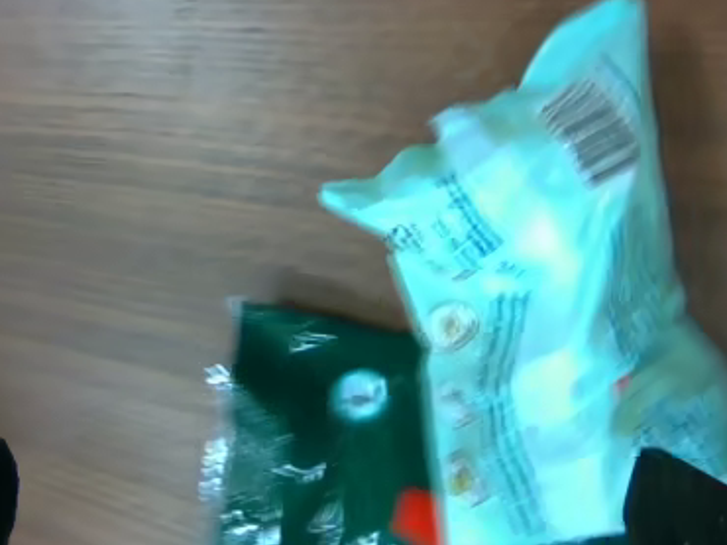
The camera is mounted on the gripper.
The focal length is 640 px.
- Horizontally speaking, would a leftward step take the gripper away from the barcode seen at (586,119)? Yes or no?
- Yes.
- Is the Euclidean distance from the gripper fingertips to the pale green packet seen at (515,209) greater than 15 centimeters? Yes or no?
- No.
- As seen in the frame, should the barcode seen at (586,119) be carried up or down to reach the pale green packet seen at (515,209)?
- Down.
